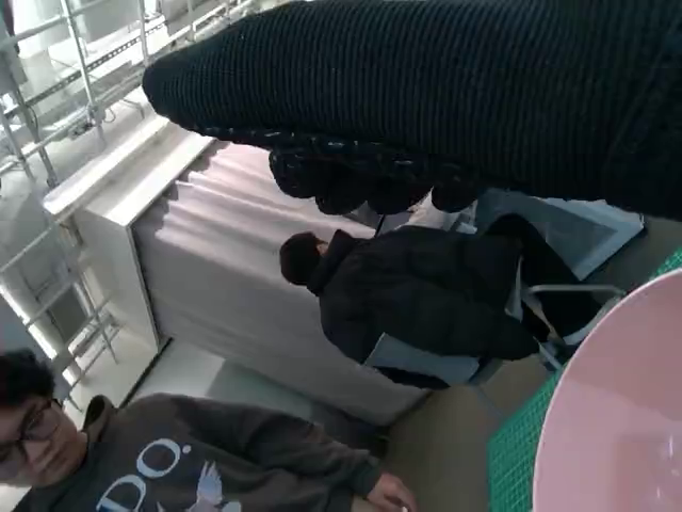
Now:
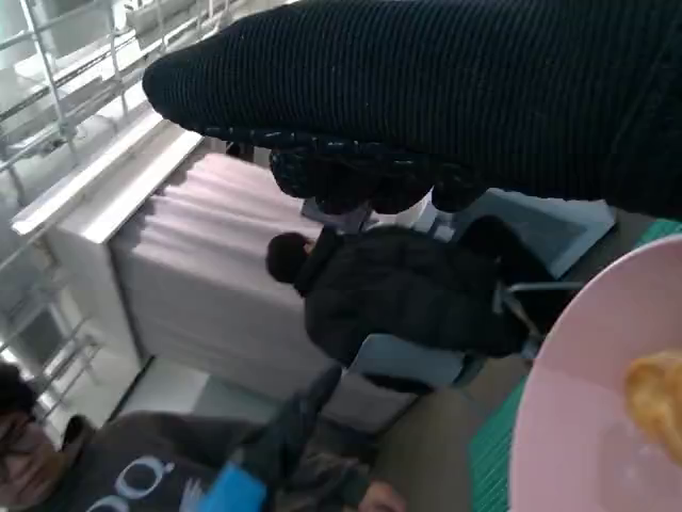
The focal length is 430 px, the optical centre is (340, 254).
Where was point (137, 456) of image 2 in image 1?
[156, 437]
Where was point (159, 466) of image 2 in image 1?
[176, 448]
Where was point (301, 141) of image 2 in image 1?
on the gripper
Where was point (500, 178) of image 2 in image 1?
on the gripper
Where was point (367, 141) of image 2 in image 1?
on the gripper
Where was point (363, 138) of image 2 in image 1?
on the gripper
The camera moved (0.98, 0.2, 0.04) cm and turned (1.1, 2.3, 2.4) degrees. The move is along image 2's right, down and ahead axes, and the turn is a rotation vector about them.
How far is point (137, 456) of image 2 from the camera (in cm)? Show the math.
Same point in image 1: (156, 437)
Lens distortion: small
With the camera's turn undone = (156, 437) rotated by (-1.1, -2.3, -2.4) degrees = (142, 458)
Parallax in x = 142 − 137 = 5 px, too small to triangulate
Depth ≈ 68.7 cm
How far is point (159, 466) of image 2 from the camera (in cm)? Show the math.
Same point in image 1: (176, 448)
Lens distortion: small
With the camera's turn undone = (176, 448) rotated by (-1.1, -2.3, -2.4) degrees = (163, 469)
Parallax in x = 163 − 159 = 4 px, too small to triangulate
Depth ≈ 67.5 cm
